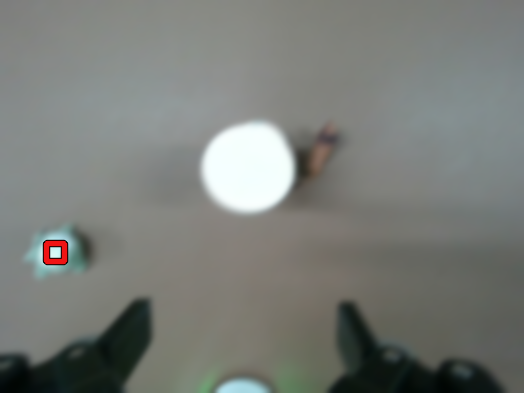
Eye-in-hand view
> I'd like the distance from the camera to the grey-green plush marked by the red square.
0.596 m
